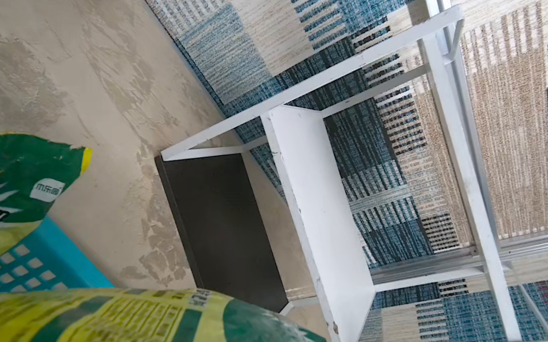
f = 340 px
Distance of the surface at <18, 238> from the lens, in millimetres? In this image, the depth of the surface at <18, 238> is roughly 198 millimetres.
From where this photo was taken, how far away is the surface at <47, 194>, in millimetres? The depth of the surface at <47, 194> is 193 millimetres.
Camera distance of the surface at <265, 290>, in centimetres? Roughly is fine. The surface at <265, 290> appears at a camera distance of 56 centimetres.
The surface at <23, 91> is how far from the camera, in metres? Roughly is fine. From the lens, the surface at <23, 91> is about 0.34 metres away.
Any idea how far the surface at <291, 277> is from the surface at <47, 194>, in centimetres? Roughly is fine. Taking depth into account, the surface at <291, 277> and the surface at <47, 194> are 53 centimetres apart.
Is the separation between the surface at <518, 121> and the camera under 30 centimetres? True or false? False.
